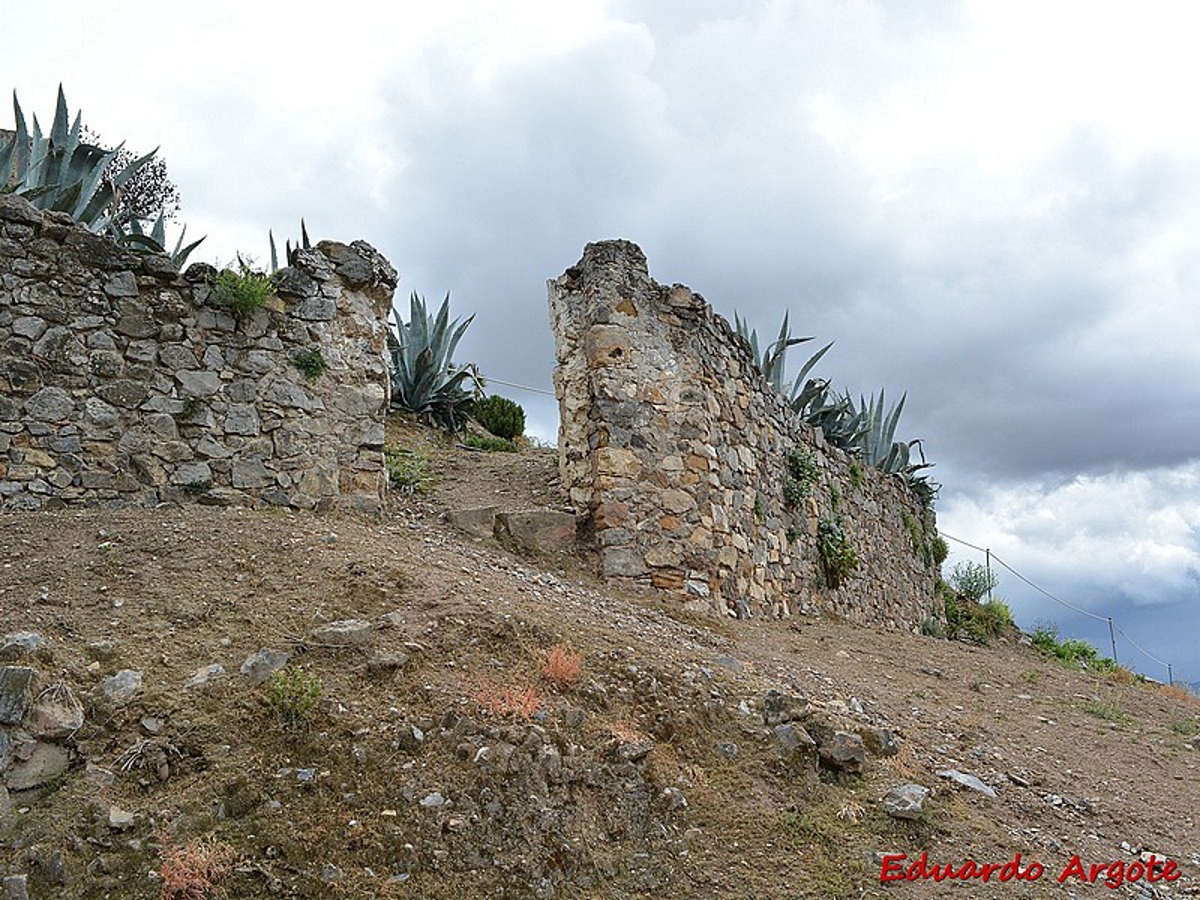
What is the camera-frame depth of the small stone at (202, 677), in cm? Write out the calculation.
Edges: (184, 685), (225, 669)
Actual size across the line of sight ≈ 20.3 cm
Apparent size = sqrt((225 - 184)^2 + (685 - 669)^2) = 44 px
Focal length ≈ 960 px
Distance = focal length * actual size / apparent size = 960 * 20.3 / 44 = 442.9 cm
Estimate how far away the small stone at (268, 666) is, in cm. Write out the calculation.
Edges: (246, 680), (286, 651)
Actual size across the line of sight ≈ 23.5 cm
Apparent size = sqrt((286 - 246)^2 + (680 - 651)^2) = 49 px
Distance = focal length * actual size / apparent size = 960 * 23.5 / 49 = 460.4 cm
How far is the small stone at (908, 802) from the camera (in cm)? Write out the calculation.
Edges: (882, 802), (926, 802)
Actual size across the line of sight ≈ 21.1 cm
Apparent size = 926 - 882 = 44 px
Distance = focal length * actual size / apparent size = 960 * 21.1 / 44 = 460.4 cm
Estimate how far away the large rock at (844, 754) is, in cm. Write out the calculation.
Edges: (817, 751), (865, 751)
Actual size across the line of sight ≈ 24.6 cm
Apparent size = 865 - 817 = 48 px
Distance = focal length * actual size / apparent size = 960 * 24.6 / 48 = 492.0 cm
